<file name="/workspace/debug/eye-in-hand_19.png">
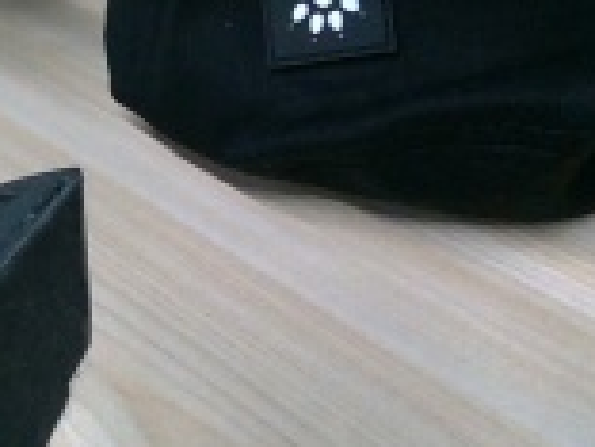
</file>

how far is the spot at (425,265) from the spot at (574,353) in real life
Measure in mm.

36

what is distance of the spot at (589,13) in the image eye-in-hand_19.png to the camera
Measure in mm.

169

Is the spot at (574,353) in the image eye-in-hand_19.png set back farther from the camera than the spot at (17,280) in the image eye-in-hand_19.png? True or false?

True.

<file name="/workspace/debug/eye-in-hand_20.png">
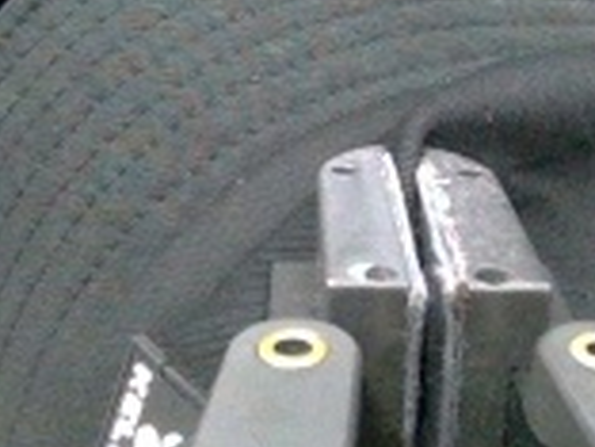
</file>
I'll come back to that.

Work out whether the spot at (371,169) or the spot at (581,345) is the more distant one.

spot at (371,169)

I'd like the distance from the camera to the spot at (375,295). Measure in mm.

80

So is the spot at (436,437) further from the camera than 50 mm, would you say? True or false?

True.

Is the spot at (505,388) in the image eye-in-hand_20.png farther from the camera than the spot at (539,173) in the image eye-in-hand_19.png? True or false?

False.

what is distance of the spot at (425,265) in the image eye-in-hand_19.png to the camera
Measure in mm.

183

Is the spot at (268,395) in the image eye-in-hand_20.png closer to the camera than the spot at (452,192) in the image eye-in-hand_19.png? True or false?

True.

